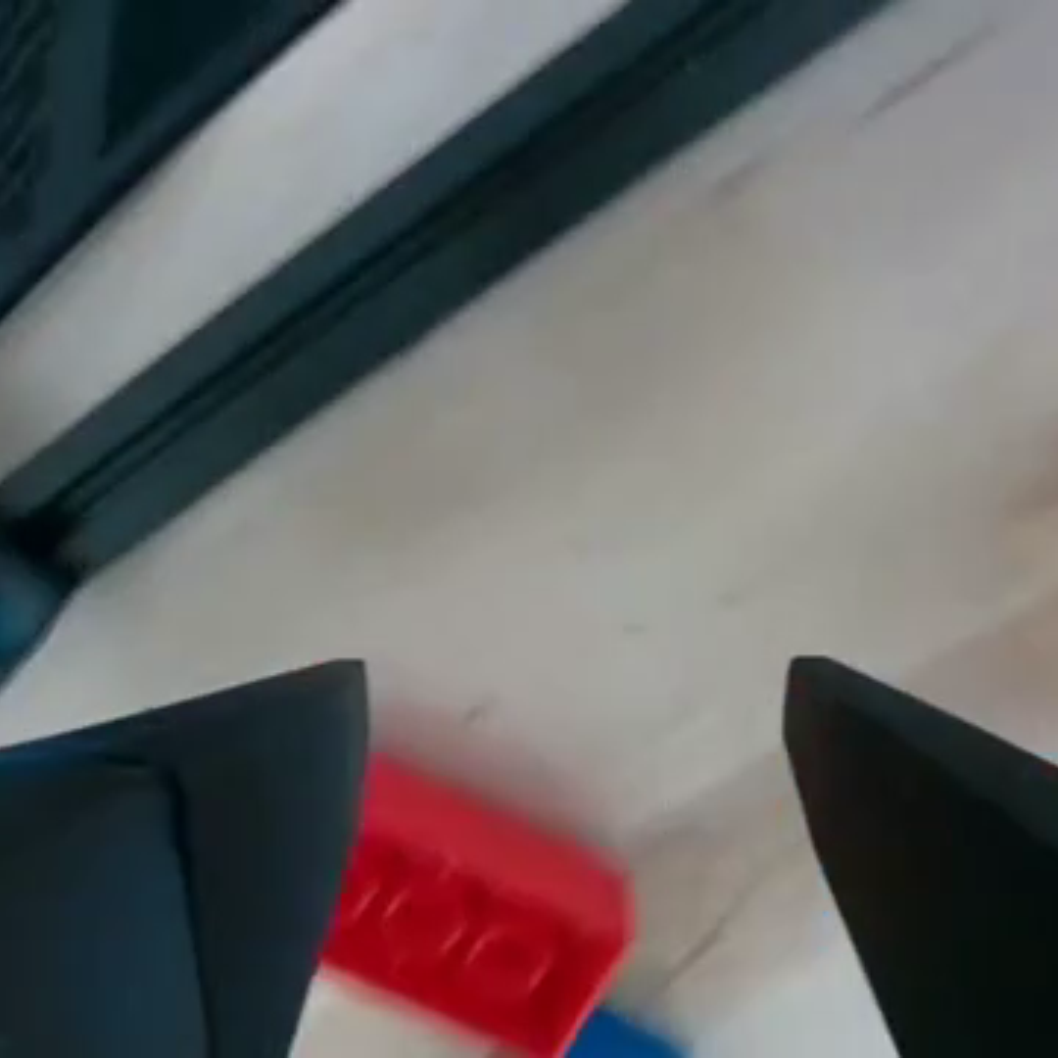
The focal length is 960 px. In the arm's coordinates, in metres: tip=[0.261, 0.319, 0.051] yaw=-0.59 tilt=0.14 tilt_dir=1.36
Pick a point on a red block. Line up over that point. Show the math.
Red block: pixel (486, 912)
Going straight down, the gripper lands at: (569, 576)
Offset right in the picture ≈ -0.014 m
Offset up in the picture ≈ -0.056 m
Picture right, in the arm's axes = (cos(yaw), sin(yaw)) = (cos(-0.59), sin(-0.59)) = (0.831, -0.556)
Picture up, in the arm's axes = (-sin(yaw), cos(yaw)) = (0.556, 0.831)
Move = offset right × picture right + offset up × picture up = -0.014 × (0.831, -0.556) + (-0.056) × (0.556, 0.831) = (-0.043, -0.039) m
Target = tip + move = (0.261, 0.319) + (-0.043, -0.039) = (0.218, 0.280) m
Distance to move = √((-0.043)² + (-0.039)²) = 0.058 m
Lined up before moving (within 0.02 m)? 0.058 ≥ 0.02, so no
